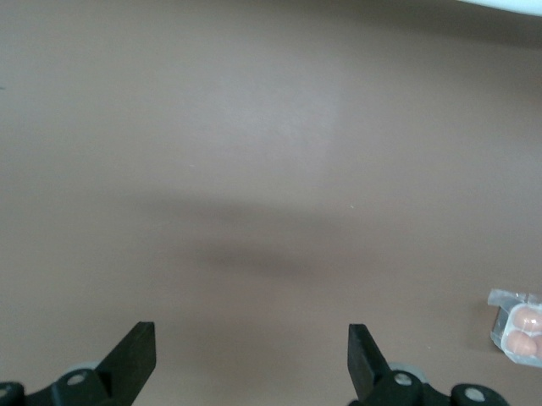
distance camera to point (x=511, y=266): 23 inches
point (x=115, y=123) depth estimate: 21 inches
point (x=345, y=235) / point (x=511, y=266) distance: 12 inches
